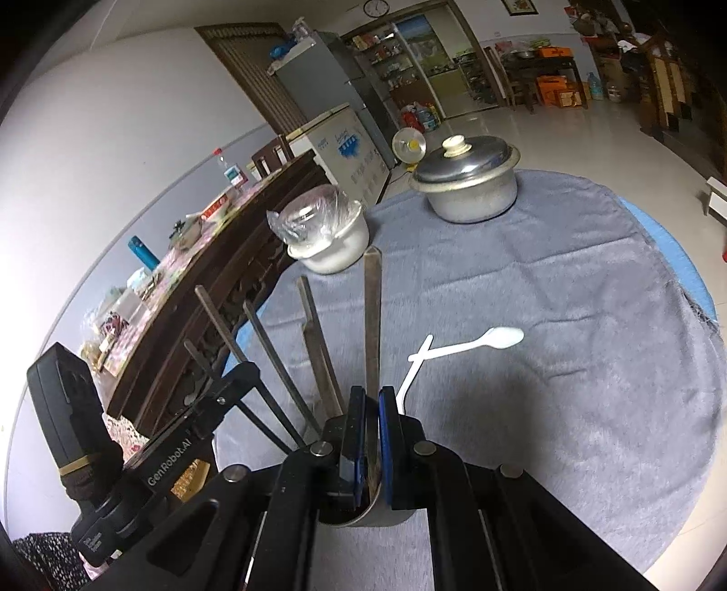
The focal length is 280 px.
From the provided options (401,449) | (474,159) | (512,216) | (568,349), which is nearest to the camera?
(401,449)

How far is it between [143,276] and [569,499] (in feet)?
5.113

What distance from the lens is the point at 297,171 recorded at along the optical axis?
80.2cm

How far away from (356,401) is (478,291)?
1.004 feet

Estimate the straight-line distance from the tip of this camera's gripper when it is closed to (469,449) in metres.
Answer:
0.178

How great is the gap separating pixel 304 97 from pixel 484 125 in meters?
2.174

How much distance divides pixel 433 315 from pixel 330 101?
2.951m

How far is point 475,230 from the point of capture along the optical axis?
44.9 centimetres

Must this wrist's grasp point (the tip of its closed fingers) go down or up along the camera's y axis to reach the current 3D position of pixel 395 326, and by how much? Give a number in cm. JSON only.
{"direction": "up", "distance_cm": 2.8}

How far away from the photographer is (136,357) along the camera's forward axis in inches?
15.34

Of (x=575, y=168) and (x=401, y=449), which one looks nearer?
(x=401, y=449)

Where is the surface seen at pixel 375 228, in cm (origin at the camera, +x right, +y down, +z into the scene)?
(1.9, -21.0, 61.8)

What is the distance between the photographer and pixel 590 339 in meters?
0.238

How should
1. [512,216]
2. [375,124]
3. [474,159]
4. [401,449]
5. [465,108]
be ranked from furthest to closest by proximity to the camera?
[465,108]
[375,124]
[512,216]
[474,159]
[401,449]

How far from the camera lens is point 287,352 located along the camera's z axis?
0.484 metres

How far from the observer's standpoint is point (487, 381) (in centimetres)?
28.1

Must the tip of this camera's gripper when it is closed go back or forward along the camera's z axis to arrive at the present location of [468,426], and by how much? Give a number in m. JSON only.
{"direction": "forward", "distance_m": 0.131}

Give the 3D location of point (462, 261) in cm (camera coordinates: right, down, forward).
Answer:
(14.9, -9.3, 41.6)

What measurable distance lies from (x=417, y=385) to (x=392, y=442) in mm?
246

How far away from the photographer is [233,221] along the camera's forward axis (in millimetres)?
601

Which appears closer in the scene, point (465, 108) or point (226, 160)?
point (226, 160)

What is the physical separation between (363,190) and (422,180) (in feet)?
5.634

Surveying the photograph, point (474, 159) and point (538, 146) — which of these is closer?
point (474, 159)

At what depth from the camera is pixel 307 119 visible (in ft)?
7.860

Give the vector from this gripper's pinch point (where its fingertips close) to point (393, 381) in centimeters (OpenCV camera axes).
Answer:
(3.1, 4.0, 21.2)

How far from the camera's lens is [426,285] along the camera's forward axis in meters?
0.421

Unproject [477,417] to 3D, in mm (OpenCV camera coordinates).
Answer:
(113, 101, 261)
